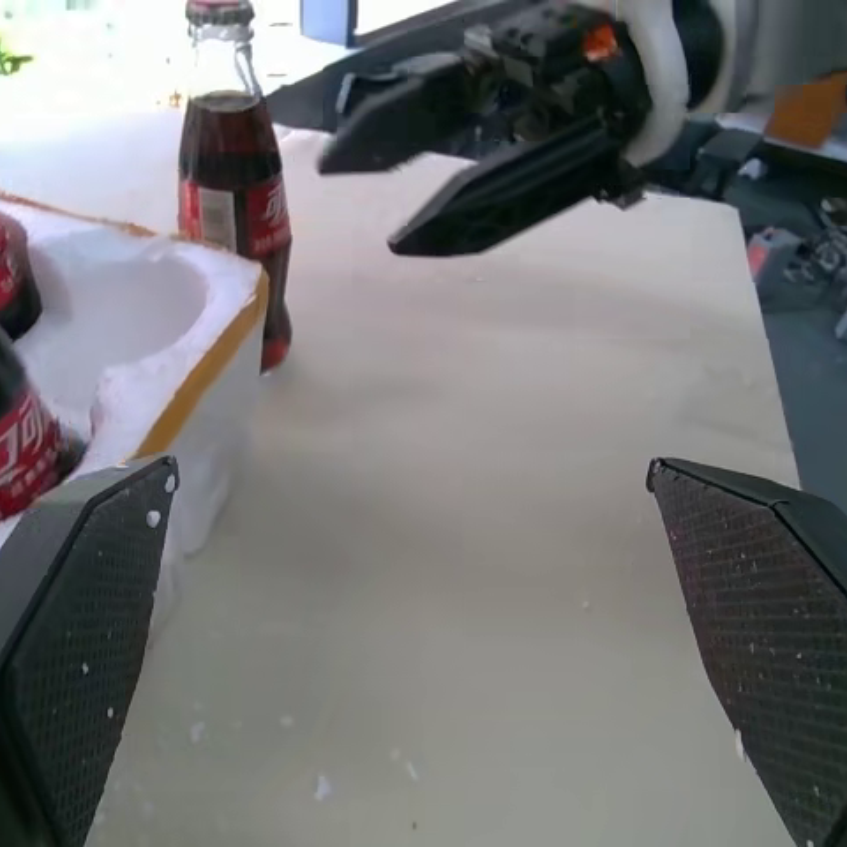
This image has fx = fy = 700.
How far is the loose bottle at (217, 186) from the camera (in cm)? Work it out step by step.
Actual size ~ 4.8 cm
Edges: (179, 186), (283, 186)
Size in pixels = 283 - 179 = 104 px
Distance from the camera = focal length * actual size / size in pixels = 700 * 4.8 / 104 = 32.3 cm
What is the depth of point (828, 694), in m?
0.065
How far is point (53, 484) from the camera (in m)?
0.204
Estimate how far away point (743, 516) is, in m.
0.080
